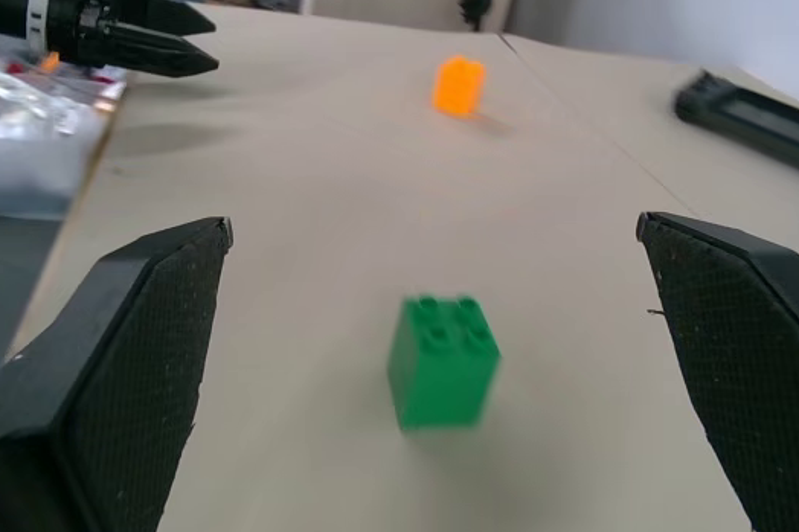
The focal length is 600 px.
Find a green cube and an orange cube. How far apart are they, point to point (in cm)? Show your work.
Green cube: pixel (444, 363), depth: about 21.2 cm
Orange cube: pixel (456, 83), depth: about 50.1 cm
Gap across the image: about 14.9 cm
Depth gap = 50.1 - 21.2 = 28.9 cm
Distance = sqrt(gap across the image^2 + depth gap^2) = sqrt(14.9^2 + 28.9^2) = 32.5 cm
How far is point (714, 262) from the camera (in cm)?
8.1
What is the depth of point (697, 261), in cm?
8.5
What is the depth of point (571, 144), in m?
0.50
